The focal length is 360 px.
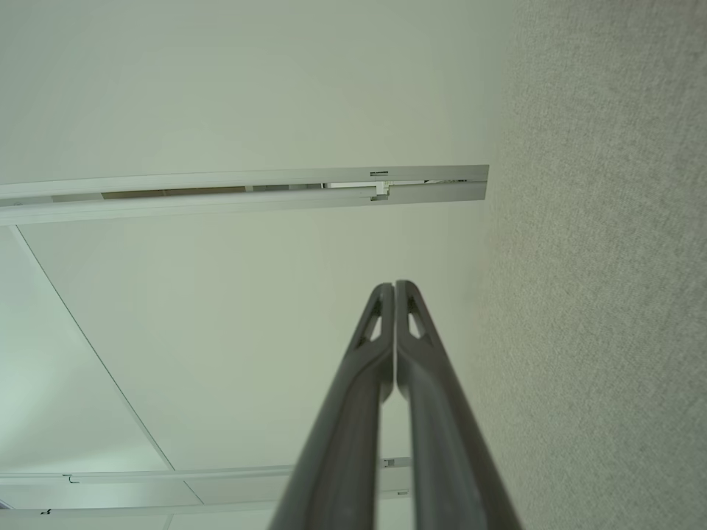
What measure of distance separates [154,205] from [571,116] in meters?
0.756

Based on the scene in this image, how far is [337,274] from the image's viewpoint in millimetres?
838

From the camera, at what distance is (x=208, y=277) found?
33.26 inches

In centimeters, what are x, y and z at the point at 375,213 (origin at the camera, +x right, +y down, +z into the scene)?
(4.9, -10.8, 75.7)

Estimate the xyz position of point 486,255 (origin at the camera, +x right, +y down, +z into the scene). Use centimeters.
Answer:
(15.2, -1.0, 40.4)

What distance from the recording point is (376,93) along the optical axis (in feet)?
2.096

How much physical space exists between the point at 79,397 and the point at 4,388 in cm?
20.5

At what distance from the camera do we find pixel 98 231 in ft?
2.587

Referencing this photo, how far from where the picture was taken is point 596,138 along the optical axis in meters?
0.193

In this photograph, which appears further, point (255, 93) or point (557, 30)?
point (255, 93)

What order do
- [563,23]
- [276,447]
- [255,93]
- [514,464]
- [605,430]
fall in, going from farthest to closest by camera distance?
[276,447], [255,93], [514,464], [563,23], [605,430]

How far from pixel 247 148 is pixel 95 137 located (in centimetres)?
28.1

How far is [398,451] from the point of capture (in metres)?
1.214

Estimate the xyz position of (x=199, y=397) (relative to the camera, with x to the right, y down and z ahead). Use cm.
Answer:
(-43.0, 37.4, 105.4)

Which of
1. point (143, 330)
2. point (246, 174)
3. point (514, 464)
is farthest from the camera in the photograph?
point (143, 330)

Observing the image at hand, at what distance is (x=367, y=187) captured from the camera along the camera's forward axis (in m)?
0.736

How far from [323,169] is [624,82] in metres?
0.588

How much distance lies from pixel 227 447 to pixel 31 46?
1.106 m

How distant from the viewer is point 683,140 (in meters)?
0.137

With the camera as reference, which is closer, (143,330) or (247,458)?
(143,330)

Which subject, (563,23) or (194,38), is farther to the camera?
(194,38)

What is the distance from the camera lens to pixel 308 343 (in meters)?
0.949

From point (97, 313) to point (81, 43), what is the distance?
579mm
